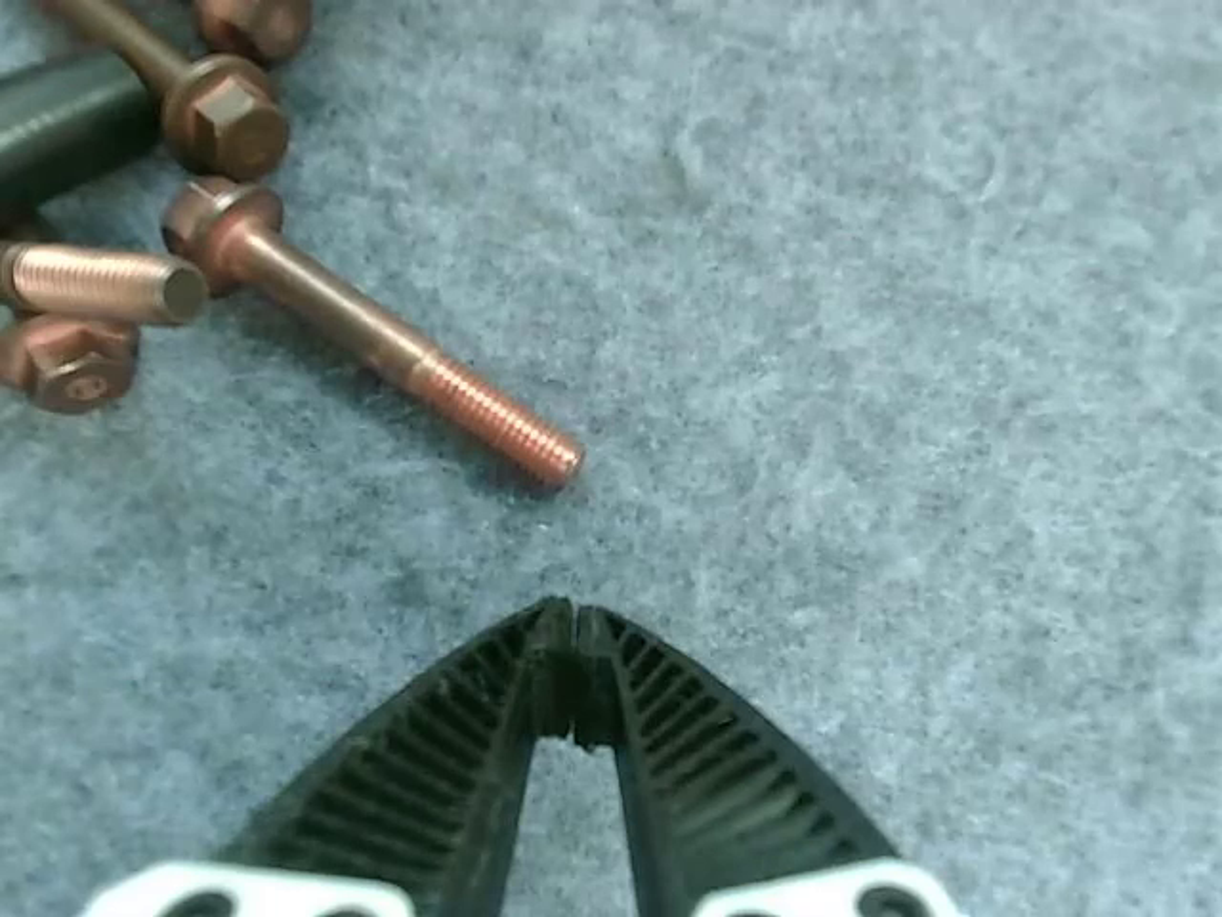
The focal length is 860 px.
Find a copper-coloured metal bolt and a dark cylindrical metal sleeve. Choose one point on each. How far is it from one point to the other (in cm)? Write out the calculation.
Copper-coloured metal bolt: pixel (222, 224), depth ≈ 13.3 cm
Dark cylindrical metal sleeve: pixel (79, 115), depth ≈ 13.0 cm
Offset in the image plane ≈ 2.6 cm
Depth offset = 13.3 - 13.0 = 0.3 cm
Distance = √(offset in the image plane² + depth offset²) = √(2.6² + 0.3²) = 2.6 cm
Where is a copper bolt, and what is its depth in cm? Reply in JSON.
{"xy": [44, 277], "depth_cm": 11.3}
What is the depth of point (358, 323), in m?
0.136
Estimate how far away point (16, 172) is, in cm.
12.5
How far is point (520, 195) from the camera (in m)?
0.149
